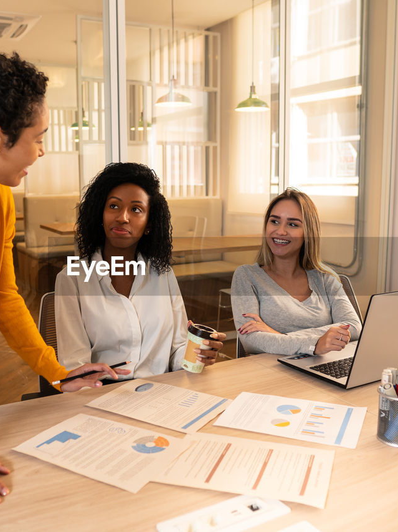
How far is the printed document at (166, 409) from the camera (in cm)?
125.5
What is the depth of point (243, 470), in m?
0.968
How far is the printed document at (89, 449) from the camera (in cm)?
103.9
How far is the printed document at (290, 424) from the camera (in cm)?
117.8
